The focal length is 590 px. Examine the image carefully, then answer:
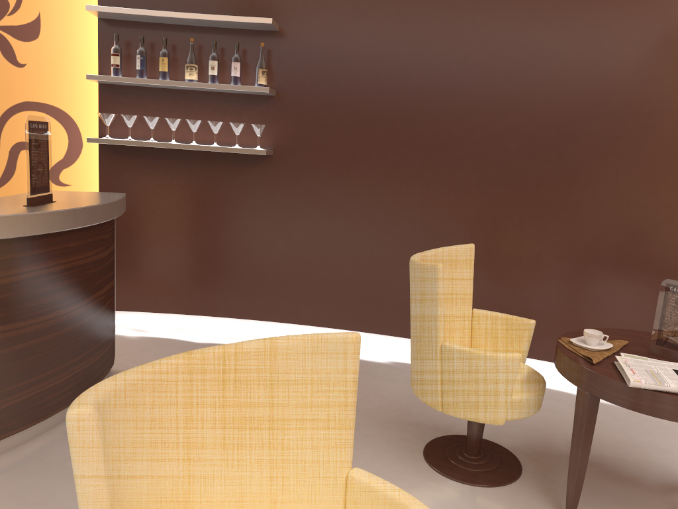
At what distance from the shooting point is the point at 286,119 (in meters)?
4.27

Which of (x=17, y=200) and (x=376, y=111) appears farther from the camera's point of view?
(x=376, y=111)

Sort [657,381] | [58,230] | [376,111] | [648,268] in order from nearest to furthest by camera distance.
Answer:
[657,381] → [58,230] → [648,268] → [376,111]

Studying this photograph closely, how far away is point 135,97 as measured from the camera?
14.0 feet

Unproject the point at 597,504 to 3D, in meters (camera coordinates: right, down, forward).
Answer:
(1.14, 1.10, 2.59)

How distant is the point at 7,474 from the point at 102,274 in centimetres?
110

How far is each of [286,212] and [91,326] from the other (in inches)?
67.8

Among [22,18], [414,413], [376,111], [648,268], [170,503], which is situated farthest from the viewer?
[22,18]

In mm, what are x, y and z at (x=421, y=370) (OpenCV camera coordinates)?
(374, 527, 2665)

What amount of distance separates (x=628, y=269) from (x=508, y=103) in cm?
134

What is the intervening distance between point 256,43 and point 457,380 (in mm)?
2865

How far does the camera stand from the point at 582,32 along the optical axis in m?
3.72

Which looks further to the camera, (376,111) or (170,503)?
(376,111)

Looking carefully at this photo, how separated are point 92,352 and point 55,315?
0.41 metres

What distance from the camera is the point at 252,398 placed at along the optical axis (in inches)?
56.7

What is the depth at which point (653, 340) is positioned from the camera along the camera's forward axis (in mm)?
2572

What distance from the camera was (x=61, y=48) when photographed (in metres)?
4.81

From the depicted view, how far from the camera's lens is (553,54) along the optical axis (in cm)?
379

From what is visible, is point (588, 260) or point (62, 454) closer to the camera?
point (62, 454)

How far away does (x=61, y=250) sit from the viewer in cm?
279

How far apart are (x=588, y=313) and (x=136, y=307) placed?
3.31 m

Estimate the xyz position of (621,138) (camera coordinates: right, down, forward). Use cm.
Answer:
(179, -73, 372)

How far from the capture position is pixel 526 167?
3.95 m
